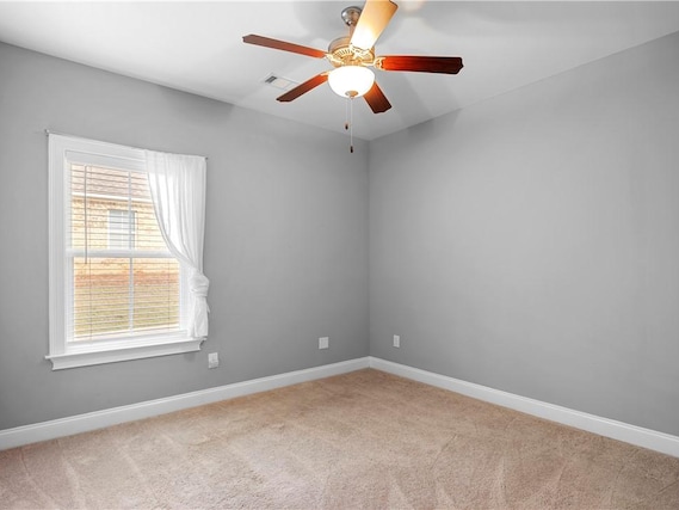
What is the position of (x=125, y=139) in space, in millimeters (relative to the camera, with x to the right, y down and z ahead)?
(-1643, -891, 3327)

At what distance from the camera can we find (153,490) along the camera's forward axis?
2338mm

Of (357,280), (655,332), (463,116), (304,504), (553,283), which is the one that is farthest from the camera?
(357,280)

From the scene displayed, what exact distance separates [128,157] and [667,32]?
382cm

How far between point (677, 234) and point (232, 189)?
11.0ft

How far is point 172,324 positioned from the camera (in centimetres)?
362

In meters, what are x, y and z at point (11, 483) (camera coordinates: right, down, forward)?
(-1.82, 1.26, 2.40)

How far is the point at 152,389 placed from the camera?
343cm

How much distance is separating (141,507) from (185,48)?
276cm

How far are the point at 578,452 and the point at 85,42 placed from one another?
13.7ft

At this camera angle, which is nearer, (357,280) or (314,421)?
(314,421)

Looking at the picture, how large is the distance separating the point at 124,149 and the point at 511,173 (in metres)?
3.10

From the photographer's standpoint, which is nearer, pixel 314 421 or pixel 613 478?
pixel 613 478

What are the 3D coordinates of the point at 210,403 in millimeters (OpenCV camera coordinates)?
(-1107, 1272, 3714)

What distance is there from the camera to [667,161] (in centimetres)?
278

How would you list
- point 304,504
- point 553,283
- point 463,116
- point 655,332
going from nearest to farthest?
point 304,504, point 655,332, point 553,283, point 463,116

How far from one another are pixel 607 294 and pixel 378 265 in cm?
232

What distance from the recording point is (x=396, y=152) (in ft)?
15.2

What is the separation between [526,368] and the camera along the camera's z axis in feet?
11.5

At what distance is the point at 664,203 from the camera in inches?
110

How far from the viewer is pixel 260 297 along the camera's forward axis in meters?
4.09

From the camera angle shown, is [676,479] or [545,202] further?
[545,202]

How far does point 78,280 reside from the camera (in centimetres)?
314
